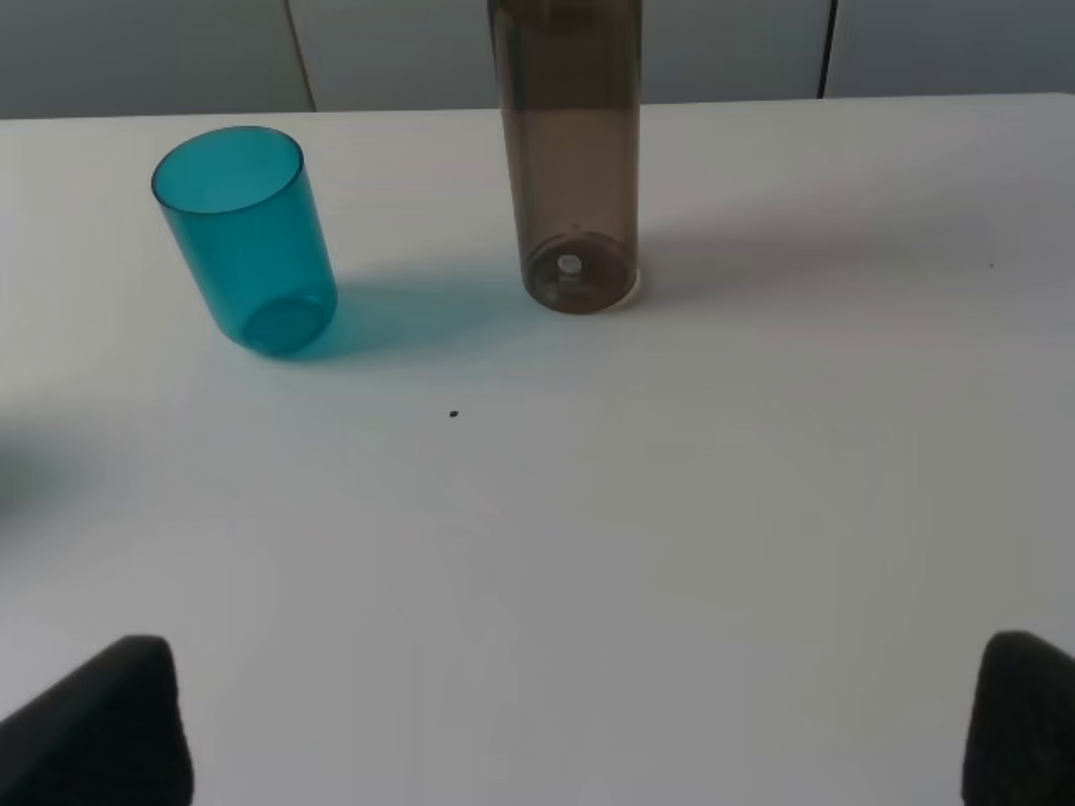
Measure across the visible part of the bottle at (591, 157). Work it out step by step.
Actual size ~ 5.9 cm
Edges: (508, 157), (637, 157)
Apparent size = 637 - 508 = 129 px
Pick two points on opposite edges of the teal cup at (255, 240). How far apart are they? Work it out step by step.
Actual size ~ 6.4 cm
Edges: (189, 271), (316, 212)
Apparent size = sqrt((316 - 189)**2 + (271 - 212)**2) = 140 px
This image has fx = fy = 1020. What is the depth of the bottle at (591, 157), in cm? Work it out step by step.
Depth = focal length * actual size / apparent size = 1020 * 5.9 / 129 = 46.7 cm
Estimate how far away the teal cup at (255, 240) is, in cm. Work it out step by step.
Depth = focal length * actual size / apparent size = 1020 * 6.4 / 140 = 46.6 cm
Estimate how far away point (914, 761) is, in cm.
36.1
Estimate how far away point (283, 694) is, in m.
0.39
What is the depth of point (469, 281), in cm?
56.0
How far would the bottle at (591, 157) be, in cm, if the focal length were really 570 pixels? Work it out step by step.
Depth = focal length * actual size / apparent size = 570 * 5.9 / 129 = 26.1 cm
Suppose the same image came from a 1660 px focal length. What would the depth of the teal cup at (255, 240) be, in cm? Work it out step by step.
Depth = focal length * actual size / apparent size = 1660 * 6.4 / 140 = 75.9 cm
